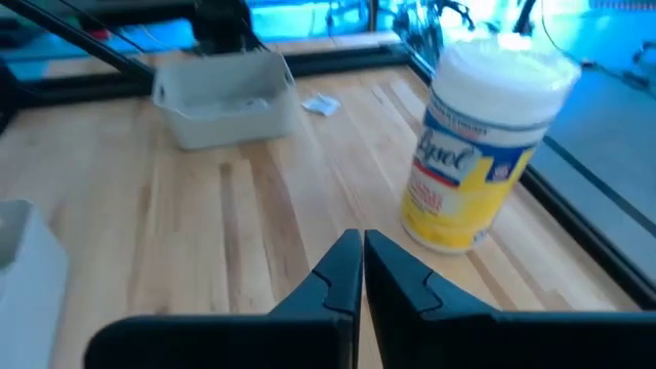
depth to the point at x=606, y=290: 13.9 inches
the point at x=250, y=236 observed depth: 15.4 inches
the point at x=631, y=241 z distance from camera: 59.7 inches
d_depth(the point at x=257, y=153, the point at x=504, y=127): 9.5 inches
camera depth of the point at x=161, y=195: 16.9 inches
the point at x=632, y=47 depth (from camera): 116.8 inches
